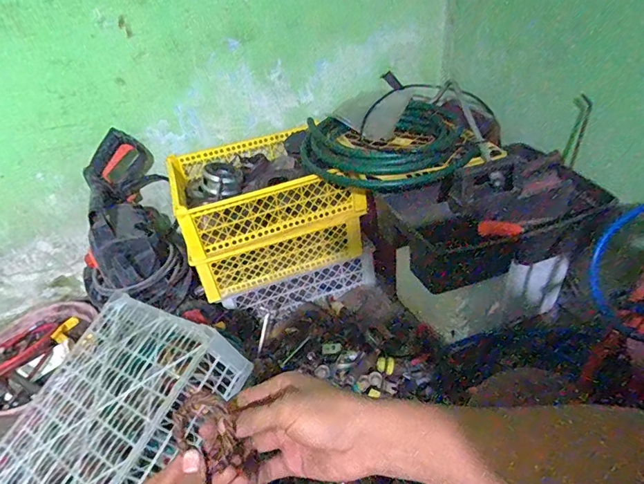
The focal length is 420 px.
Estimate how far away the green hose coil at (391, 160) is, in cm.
100.4
